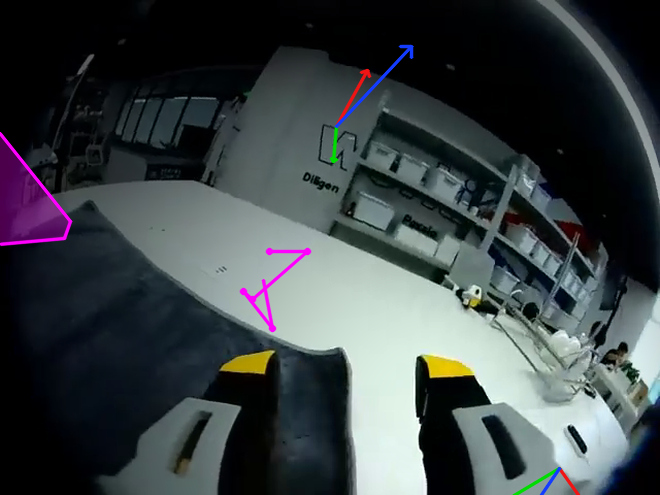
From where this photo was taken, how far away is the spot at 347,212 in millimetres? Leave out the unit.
2195
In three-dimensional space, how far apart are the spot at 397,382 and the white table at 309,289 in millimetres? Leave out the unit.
247
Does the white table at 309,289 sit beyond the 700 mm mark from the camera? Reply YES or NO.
NO.
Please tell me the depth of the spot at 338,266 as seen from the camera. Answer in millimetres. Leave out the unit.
620
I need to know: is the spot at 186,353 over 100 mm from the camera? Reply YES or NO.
YES.
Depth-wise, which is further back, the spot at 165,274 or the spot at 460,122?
spot at 460,122
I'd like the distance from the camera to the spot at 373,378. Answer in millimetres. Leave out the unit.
263
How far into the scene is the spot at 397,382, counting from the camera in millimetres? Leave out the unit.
271
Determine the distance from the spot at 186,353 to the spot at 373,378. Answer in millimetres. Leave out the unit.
237
